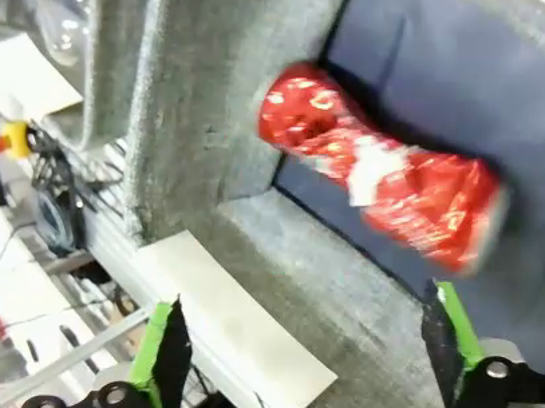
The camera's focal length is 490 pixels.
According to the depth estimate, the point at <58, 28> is 12.0 in from the camera.
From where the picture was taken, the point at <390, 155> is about 9.1 in away.
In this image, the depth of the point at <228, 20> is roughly 9.3 in.
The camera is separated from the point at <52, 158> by 31.6 in.
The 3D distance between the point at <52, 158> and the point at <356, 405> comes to 28.7 in.
